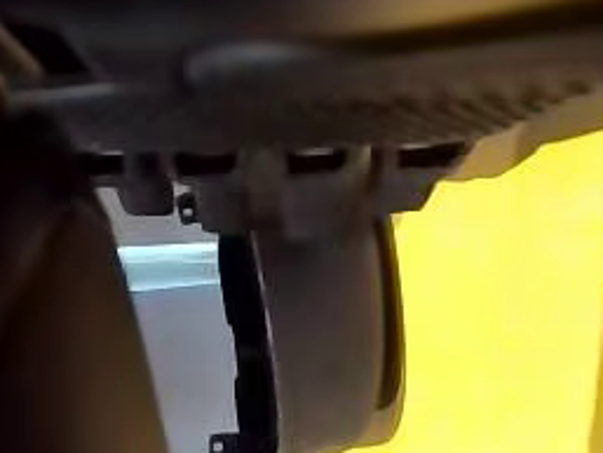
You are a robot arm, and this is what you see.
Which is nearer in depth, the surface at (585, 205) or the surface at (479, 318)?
the surface at (585, 205)
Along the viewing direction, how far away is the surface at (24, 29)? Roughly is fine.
roughly 6 cm
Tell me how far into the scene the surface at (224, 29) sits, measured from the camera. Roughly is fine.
roughly 6 cm
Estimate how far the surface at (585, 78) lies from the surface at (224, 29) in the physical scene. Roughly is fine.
roughly 4 cm
